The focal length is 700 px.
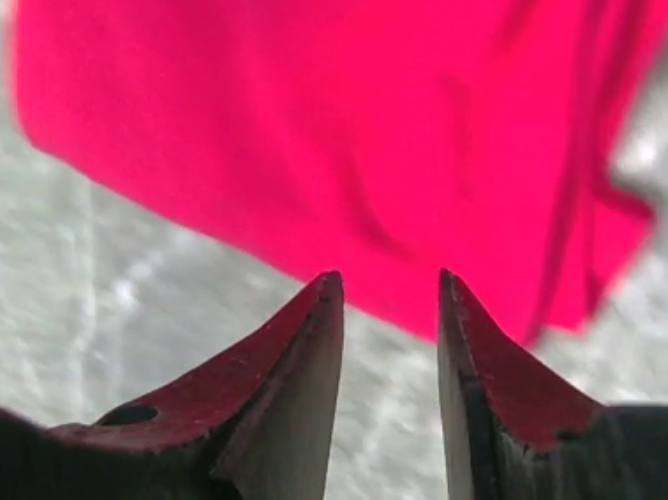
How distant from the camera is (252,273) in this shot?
0.320 metres

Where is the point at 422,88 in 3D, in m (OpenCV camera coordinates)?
(0.027, -0.049, 0.207)

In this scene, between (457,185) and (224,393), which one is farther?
(457,185)

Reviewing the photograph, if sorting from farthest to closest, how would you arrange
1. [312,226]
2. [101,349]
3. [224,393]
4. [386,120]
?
[101,349] → [312,226] → [386,120] → [224,393]

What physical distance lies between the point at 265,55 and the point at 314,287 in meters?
0.121

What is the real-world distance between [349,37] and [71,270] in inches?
9.57

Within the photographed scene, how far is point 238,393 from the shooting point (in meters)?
0.087

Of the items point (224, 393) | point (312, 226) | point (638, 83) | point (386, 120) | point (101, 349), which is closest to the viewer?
point (224, 393)

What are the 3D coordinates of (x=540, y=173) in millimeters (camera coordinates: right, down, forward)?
(61, -23, 200)

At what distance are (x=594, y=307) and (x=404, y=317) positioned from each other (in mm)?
64

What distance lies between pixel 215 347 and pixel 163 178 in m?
0.114

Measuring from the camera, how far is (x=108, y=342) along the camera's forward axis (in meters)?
0.399

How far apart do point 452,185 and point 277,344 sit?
0.123m

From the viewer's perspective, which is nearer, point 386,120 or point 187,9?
point 386,120

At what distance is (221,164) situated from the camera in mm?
247

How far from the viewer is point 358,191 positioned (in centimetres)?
22.7

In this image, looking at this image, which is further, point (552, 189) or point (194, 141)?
point (194, 141)

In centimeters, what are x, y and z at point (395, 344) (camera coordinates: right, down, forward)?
(2.6, 3.9, 29.2)

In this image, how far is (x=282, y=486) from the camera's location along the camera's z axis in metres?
0.090

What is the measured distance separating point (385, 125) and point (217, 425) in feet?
0.513

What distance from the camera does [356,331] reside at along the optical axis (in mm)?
300

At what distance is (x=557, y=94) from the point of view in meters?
0.191

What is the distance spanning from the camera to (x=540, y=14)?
0.187 m
